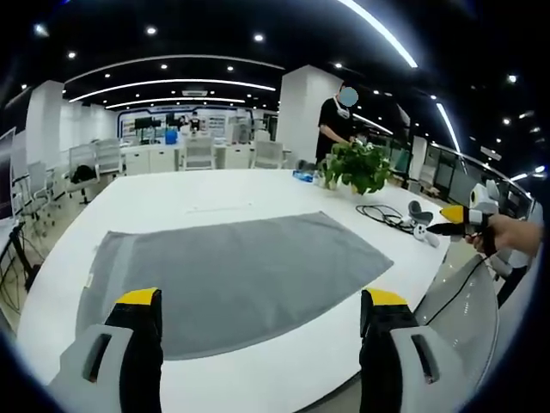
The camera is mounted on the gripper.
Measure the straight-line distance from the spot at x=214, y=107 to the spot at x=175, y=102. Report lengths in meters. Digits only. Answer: 1.46
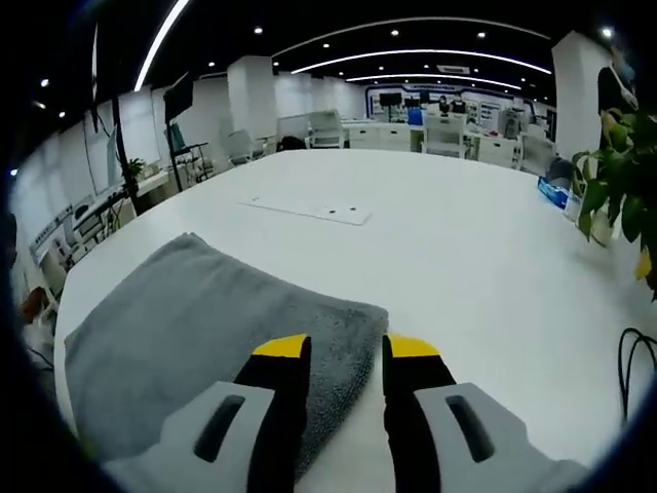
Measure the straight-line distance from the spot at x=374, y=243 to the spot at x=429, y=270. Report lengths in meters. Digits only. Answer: 0.08
